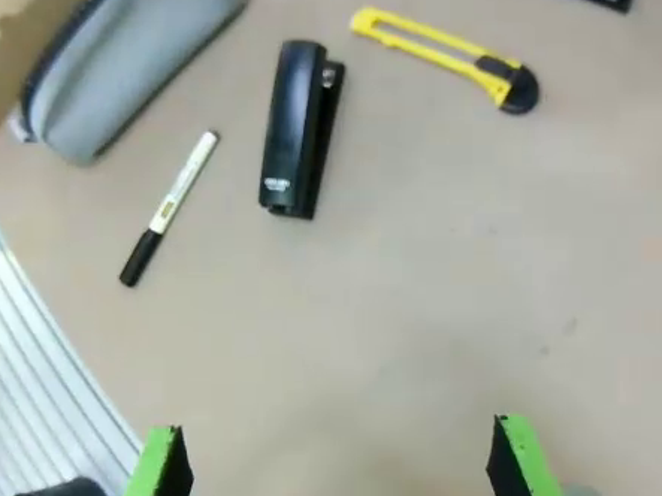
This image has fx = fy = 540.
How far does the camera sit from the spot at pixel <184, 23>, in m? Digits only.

0.392

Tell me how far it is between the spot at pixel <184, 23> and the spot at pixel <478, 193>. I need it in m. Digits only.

0.256

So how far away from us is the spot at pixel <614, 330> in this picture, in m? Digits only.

0.310

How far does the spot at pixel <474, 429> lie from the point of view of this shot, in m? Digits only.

0.324

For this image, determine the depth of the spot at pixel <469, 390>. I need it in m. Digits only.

0.329

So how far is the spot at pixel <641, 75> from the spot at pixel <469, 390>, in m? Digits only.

0.251

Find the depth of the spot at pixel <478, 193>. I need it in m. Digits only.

0.349

